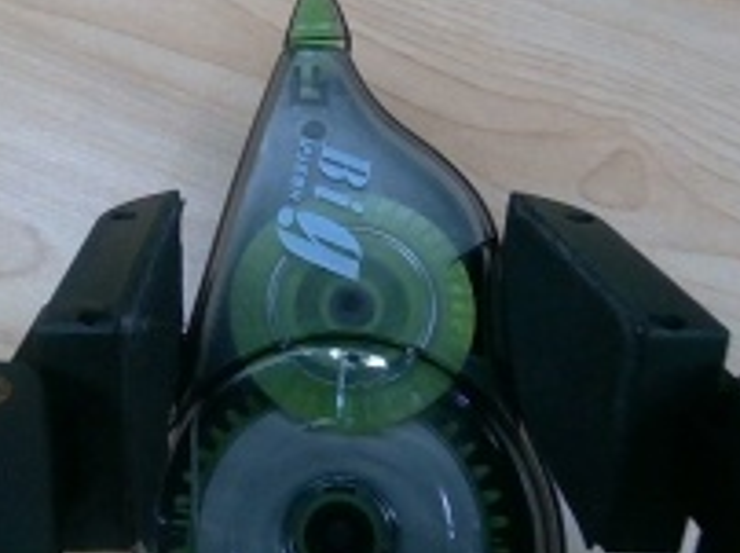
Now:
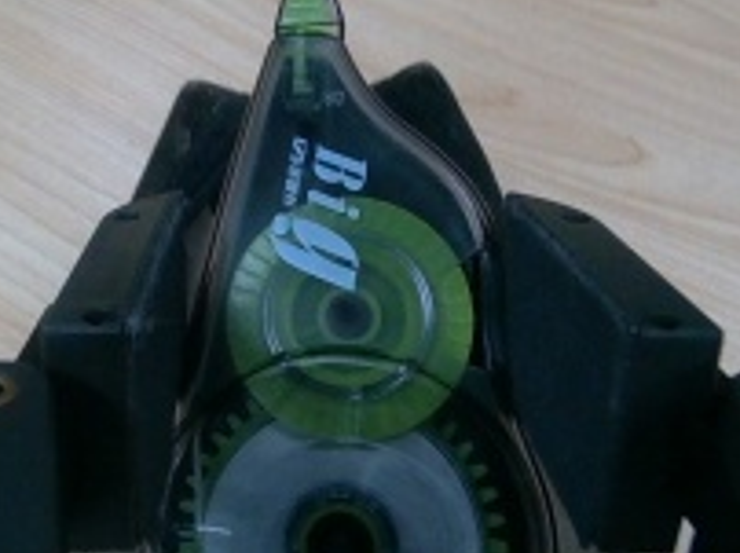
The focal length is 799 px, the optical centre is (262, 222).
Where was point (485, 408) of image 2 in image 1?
on the gripper
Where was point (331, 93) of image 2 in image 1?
moved
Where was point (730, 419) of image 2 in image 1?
on the gripper
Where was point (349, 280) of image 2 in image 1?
moved
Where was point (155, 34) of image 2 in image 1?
out of view
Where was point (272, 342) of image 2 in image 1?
moved
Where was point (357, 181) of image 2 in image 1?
moved
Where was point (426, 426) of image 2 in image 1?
moved
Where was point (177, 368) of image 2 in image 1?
on the gripper
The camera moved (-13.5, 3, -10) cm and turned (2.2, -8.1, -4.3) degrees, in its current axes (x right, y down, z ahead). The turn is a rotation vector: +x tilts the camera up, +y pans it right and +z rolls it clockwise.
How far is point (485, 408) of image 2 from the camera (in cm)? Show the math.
In image 1: it moves with the camera, so can't triangulate
Depth ~ 8.3 cm
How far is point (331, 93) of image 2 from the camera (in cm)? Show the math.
In image 1: it moved, so can't triangulate
Depth ~ 10.1 cm
